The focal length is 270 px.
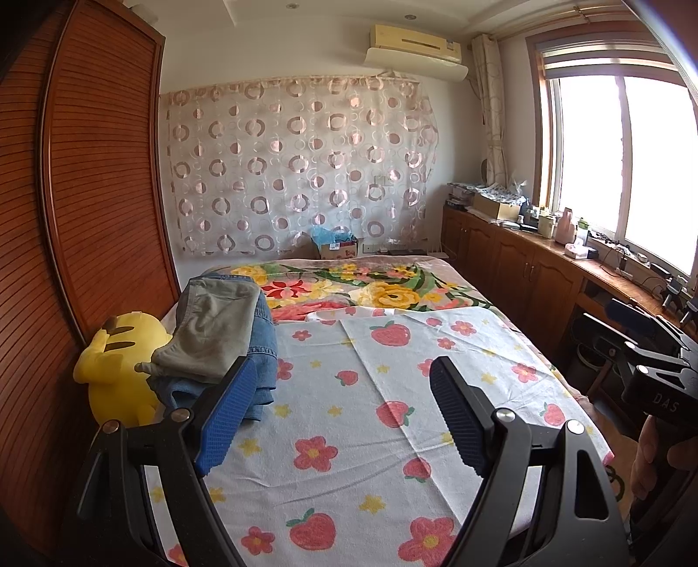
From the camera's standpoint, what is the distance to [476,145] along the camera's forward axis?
196.4 centimetres

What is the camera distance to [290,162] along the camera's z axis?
1859 mm

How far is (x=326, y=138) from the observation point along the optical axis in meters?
1.82

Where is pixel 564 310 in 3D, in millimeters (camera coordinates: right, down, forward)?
(1182, 89, 1072)

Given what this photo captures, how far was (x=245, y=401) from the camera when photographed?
10.0 centimetres

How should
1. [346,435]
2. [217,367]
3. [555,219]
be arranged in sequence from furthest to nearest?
[555,219], [346,435], [217,367]

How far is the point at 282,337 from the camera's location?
1.594ft

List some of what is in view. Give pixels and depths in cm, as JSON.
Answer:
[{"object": "bright yellow plush toy", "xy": [118, 362], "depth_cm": 43.2}, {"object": "bed", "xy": [440, 284], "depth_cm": 130.9}, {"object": "sheer curtain", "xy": [296, 170], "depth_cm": 189.6}]

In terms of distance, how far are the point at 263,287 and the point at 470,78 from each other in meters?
2.49

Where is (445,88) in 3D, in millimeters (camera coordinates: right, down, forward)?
(890, -1777, 1705)

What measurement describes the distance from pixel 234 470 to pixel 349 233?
202.6 centimetres

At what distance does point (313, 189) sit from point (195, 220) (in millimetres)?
1002

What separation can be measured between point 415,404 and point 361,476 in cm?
13.5

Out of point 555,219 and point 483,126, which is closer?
point 555,219

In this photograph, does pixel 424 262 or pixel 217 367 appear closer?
pixel 217 367

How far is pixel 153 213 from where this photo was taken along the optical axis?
0.97 m

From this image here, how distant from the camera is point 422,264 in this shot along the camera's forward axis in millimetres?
1525

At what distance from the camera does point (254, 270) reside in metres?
1.39
